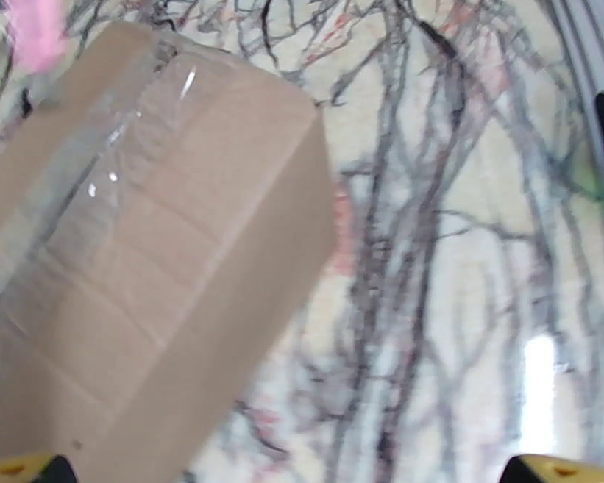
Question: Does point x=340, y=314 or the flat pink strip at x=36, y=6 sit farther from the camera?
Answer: Point x=340, y=314

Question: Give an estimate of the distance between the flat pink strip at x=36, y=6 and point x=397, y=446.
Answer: 31.7 cm

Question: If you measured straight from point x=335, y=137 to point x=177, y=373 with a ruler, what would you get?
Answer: 24.3 cm

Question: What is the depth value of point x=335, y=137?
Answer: 37.4 cm

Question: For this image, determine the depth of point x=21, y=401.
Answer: 15.3 cm

